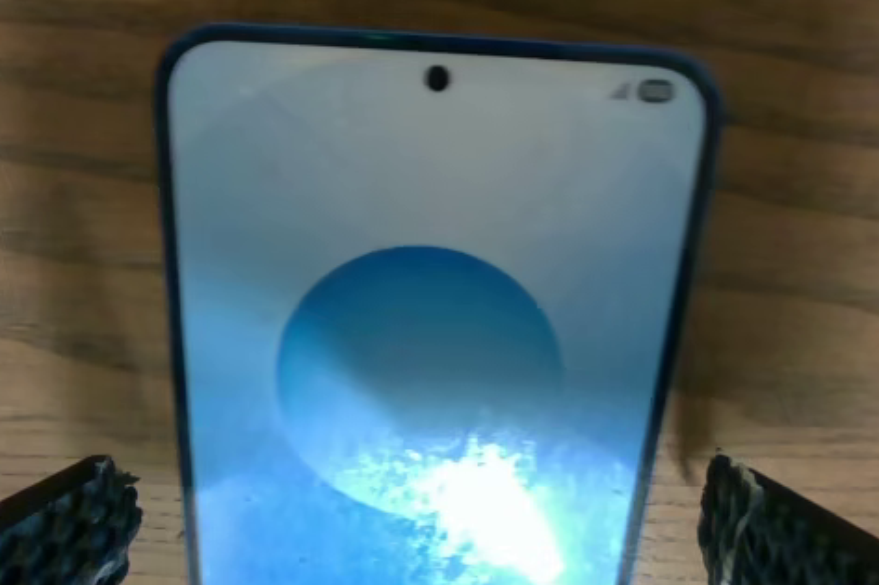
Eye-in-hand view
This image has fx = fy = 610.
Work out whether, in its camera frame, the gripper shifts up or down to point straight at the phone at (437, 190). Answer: up
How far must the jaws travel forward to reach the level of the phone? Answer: approximately 1.3 cm
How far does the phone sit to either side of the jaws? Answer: right by 0.3 cm
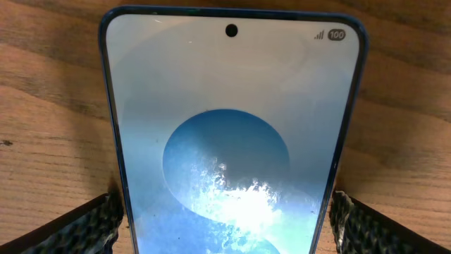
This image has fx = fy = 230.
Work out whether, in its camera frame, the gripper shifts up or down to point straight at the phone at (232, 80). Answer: up
